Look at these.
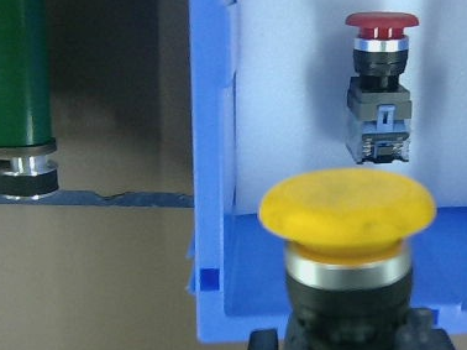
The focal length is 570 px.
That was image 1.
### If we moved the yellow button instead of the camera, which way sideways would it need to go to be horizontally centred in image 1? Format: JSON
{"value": "left"}

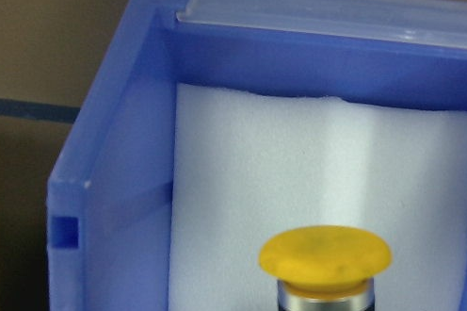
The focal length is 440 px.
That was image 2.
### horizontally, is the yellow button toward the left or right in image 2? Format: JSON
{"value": "right"}

